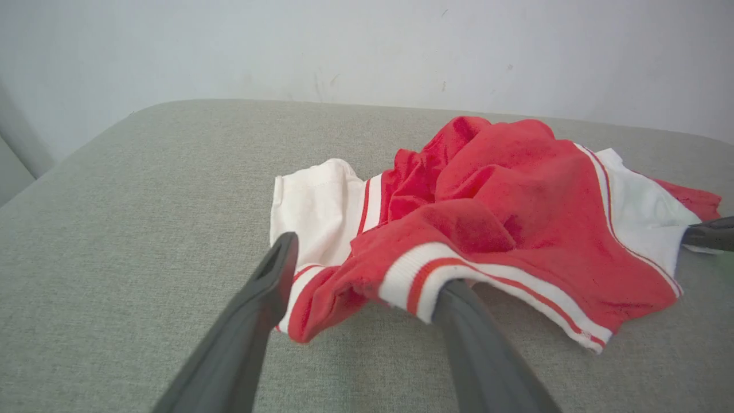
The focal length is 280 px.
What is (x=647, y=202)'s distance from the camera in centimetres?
23.5

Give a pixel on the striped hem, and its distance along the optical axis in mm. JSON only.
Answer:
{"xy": [401, 275], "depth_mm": 86}

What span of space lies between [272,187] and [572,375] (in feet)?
0.852

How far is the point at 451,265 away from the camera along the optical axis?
3.32 inches

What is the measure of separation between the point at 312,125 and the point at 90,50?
0.586 metres

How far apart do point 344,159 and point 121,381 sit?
0.788 feet

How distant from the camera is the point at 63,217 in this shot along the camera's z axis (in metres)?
0.232

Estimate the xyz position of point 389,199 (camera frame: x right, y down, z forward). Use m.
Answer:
(0.018, -0.016, 0.221)

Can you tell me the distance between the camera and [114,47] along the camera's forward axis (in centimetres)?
54.2

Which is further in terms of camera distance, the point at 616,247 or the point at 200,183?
the point at 200,183

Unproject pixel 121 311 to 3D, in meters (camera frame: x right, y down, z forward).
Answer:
(-0.158, 0.060, 0.175)

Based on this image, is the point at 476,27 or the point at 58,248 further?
the point at 476,27

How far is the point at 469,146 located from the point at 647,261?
0.157 meters

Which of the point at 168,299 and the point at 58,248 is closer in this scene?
the point at 168,299

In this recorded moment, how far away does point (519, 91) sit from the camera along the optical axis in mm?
589

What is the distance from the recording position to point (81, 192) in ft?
0.845

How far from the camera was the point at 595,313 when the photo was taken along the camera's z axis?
16.8cm

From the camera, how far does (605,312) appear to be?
0.566 ft
